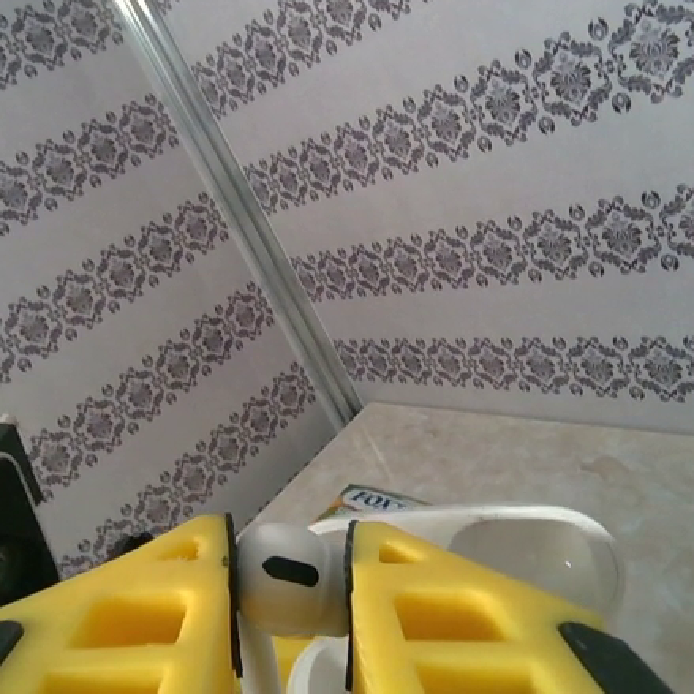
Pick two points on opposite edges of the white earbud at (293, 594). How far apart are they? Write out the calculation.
Actual span ≈ 1.4 cm
Edge pixels: (293, 525), (293, 634)
Apparent span = 634 - 525 = 109 px
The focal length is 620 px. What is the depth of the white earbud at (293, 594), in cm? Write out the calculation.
Depth = focal length × actual span / apparent span = 620 × 1.4 / 109 = 8.0 cm
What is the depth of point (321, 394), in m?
0.912
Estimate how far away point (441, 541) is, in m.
0.112
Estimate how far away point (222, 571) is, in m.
0.074
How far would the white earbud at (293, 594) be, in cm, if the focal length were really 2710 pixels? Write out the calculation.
Depth = focal length × actual span / apparent span = 2710 × 1.4 / 109 = 34.8 cm
